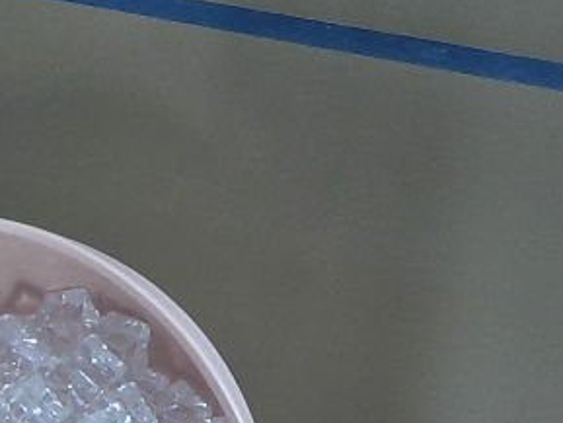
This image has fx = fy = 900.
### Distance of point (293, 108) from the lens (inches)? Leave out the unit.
13.6

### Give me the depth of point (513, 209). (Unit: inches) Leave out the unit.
13.2

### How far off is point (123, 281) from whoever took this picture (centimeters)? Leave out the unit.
25.7

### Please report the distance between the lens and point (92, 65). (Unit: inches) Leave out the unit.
14.0

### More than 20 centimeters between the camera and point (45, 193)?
Yes.

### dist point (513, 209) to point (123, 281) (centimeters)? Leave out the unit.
15.3

